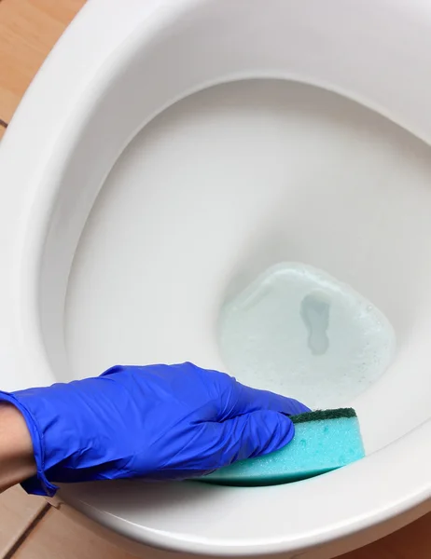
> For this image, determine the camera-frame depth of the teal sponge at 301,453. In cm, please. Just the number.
53.2
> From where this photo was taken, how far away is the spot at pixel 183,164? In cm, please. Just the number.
65.7
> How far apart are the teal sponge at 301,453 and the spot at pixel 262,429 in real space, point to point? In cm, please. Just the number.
2.4
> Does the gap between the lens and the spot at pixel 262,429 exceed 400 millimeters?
Yes.
